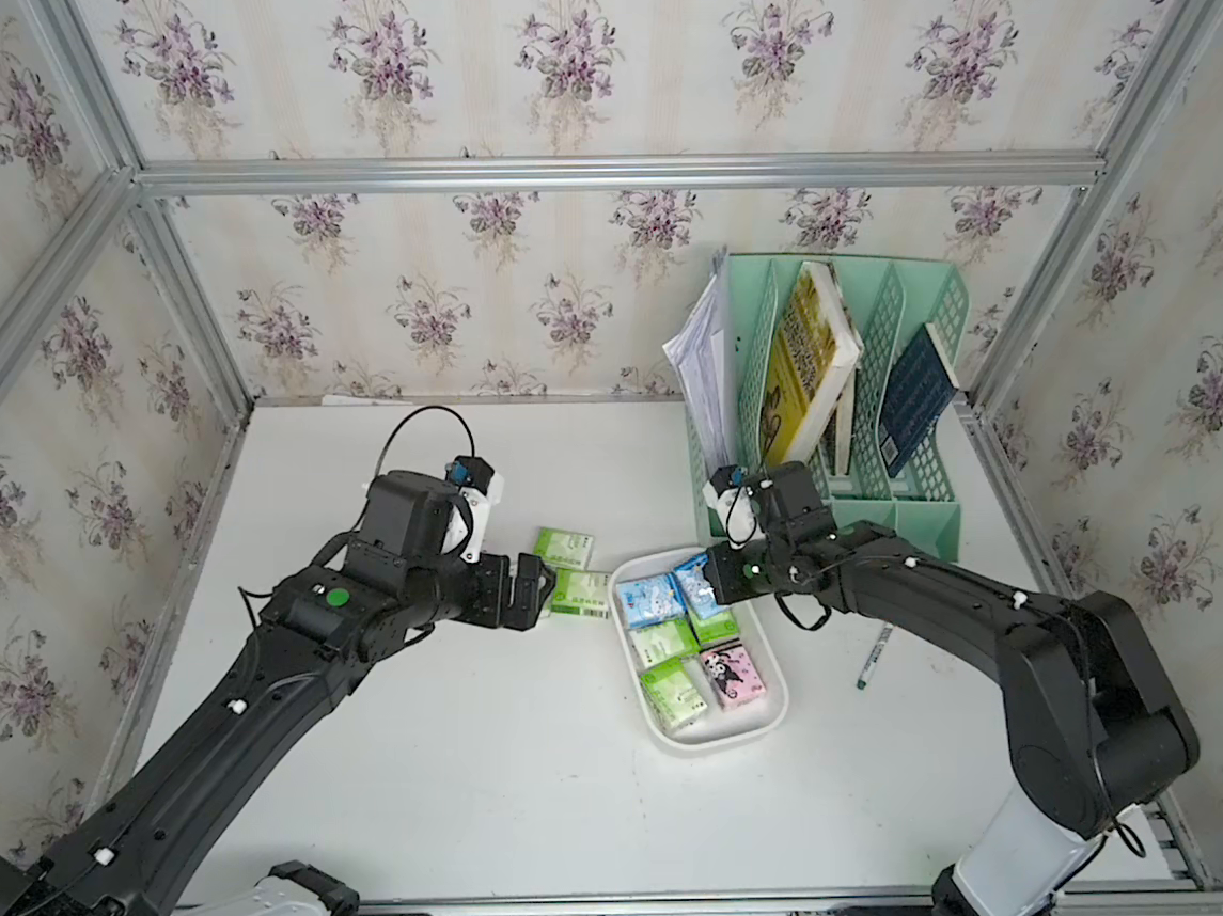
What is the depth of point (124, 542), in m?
0.976
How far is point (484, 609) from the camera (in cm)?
68.3
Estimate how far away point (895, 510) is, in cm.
99.3
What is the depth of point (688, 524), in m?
1.091
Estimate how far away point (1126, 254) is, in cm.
96.4
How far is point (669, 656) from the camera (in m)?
0.923
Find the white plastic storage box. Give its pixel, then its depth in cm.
(705, 667), 92.0 cm
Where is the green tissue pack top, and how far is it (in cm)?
(557, 549), 102.5 cm
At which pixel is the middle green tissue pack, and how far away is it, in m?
(663, 641), 0.932 m
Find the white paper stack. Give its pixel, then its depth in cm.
(701, 350), 88.1 cm
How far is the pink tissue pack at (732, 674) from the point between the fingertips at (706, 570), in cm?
12.5
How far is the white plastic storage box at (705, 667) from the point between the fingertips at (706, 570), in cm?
11.5
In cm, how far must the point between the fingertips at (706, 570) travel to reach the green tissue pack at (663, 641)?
9.9
